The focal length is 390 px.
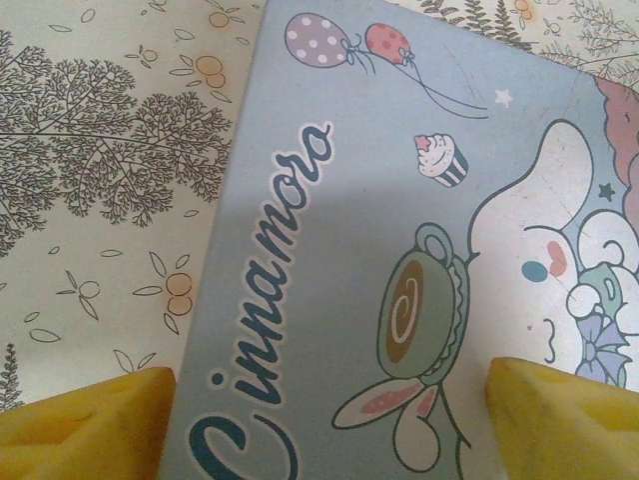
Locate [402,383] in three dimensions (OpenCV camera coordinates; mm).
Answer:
(18, 32, 87)

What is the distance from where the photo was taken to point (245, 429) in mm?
77

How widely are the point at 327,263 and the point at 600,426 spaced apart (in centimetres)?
5.6

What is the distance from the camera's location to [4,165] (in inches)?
5.73

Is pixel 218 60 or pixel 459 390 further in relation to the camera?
pixel 218 60

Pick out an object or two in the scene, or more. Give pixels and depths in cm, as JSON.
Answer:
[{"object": "pale blue rectangular tin", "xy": [329, 250], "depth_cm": 8.8}, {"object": "floral bench", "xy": [100, 201], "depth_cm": 15.1}]

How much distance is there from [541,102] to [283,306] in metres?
0.095

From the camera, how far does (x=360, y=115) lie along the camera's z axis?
0.097 meters

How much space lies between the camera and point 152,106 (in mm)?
163

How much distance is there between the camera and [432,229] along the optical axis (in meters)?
0.096

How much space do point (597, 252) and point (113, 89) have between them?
7.25 inches

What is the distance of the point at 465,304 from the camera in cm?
9.4

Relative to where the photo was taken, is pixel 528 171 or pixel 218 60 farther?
pixel 218 60

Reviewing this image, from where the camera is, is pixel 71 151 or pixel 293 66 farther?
pixel 71 151

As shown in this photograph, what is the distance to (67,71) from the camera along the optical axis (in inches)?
6.19

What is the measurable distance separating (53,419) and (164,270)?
0.082 meters

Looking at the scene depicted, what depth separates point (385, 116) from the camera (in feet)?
0.323

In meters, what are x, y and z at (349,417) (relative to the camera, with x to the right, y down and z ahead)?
(0.006, 0.038, 0.083)
